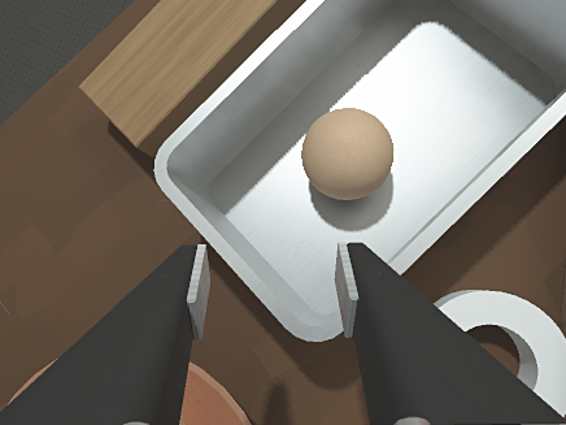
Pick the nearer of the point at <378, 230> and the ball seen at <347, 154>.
the ball seen at <347, 154>
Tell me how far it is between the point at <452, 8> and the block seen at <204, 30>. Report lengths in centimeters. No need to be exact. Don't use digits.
twelve centimetres
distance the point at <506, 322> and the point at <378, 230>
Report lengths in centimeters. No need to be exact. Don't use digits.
six centimetres
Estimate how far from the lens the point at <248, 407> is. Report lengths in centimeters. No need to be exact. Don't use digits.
twenty-one centimetres
